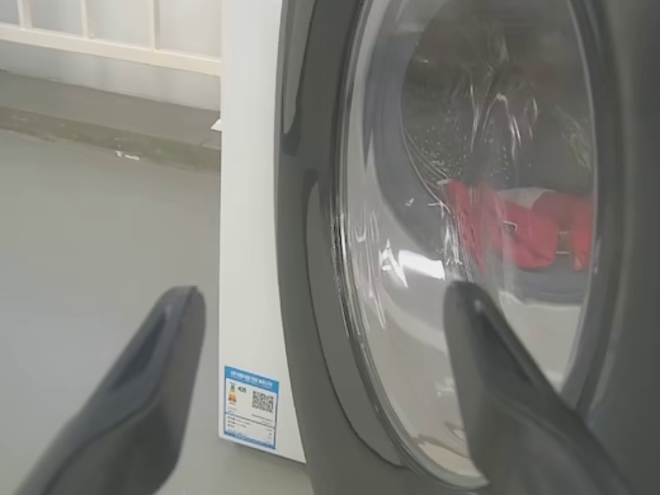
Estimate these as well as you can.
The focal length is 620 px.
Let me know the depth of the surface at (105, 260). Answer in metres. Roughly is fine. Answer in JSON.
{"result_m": 1.1}
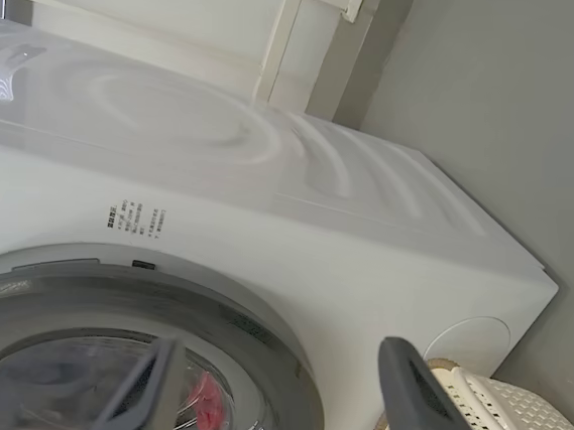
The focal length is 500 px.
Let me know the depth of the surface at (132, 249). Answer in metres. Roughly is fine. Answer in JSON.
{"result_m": 0.4}
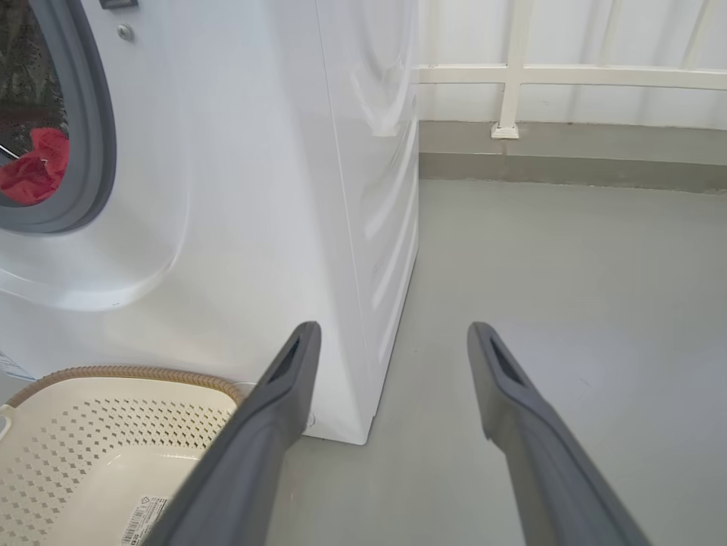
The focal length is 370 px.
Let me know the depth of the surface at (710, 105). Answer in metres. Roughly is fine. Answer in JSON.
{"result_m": 0.8}
